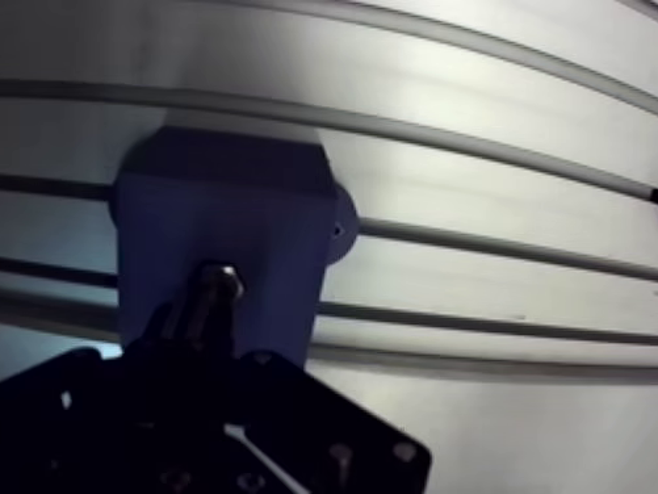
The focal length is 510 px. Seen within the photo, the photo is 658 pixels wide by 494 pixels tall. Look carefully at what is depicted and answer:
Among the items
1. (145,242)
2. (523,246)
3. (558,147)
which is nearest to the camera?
(145,242)

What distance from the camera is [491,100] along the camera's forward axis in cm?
22.4

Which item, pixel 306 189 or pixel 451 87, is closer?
pixel 306 189

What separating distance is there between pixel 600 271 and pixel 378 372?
0.15m

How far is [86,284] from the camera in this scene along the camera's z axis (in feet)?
0.82

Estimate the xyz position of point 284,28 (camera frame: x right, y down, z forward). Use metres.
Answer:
(-0.018, -0.094, 0.202)

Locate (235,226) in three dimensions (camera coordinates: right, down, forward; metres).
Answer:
(-0.031, -0.007, 0.167)

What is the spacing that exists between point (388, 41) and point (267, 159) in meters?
0.08

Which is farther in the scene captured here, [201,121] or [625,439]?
[625,439]

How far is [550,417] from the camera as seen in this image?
309 mm

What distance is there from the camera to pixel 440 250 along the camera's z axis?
0.26m

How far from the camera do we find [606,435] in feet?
1.07

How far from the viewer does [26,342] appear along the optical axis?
0.25 meters

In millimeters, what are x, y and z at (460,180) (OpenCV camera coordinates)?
(65, -33, 241)

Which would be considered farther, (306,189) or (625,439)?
(625,439)

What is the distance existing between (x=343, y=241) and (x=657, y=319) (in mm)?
239

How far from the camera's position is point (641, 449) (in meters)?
0.35

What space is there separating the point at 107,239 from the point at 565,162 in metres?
0.24

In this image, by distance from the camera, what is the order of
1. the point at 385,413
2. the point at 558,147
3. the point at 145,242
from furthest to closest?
the point at 385,413
the point at 558,147
the point at 145,242

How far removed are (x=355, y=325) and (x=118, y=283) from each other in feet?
0.46

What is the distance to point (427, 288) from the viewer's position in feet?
0.88

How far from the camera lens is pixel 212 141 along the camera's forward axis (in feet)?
0.67

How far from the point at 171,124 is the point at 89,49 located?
2.09 inches
